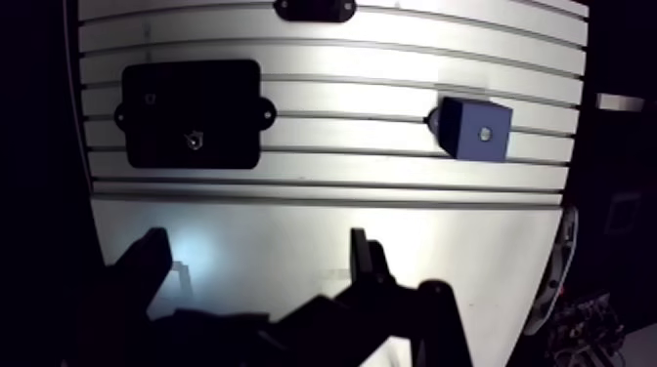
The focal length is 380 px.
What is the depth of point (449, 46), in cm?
47.1
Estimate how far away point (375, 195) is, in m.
0.551
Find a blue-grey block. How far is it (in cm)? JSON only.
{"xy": [473, 130], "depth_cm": 44.4}
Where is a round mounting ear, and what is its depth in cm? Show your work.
Location: (268, 108)
Opposite edges: (267, 98), (269, 126)
Apparent size = √((269 - 267)² + (126 - 98)²) = 28 px
Actual size ≈ 3.9 cm
Depth = focal length × actual size / apparent size = 380 × 3.9 / 28 = 52.9 cm
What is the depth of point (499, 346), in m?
0.666
